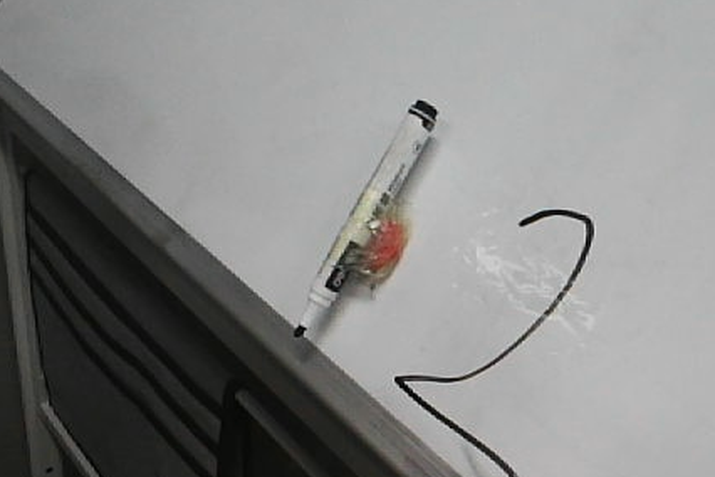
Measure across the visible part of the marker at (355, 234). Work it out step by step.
Real size: about 13.9 cm
Edge pixels: (297, 337), (430, 104)
Apparent size = sqrt((430 - 297)^2 + (337 - 104)^2) = 268 px
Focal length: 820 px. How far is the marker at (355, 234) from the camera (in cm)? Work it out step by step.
Depth = focal length * real size / apparent size = 820 * 13.9 / 268 = 42.5 cm
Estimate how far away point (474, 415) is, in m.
0.39
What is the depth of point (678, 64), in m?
0.37
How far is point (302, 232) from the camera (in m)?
0.48
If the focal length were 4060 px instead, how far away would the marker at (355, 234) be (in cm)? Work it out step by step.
Depth = focal length * real size / apparent size = 4060 * 13.9 / 268 = 210.6 cm
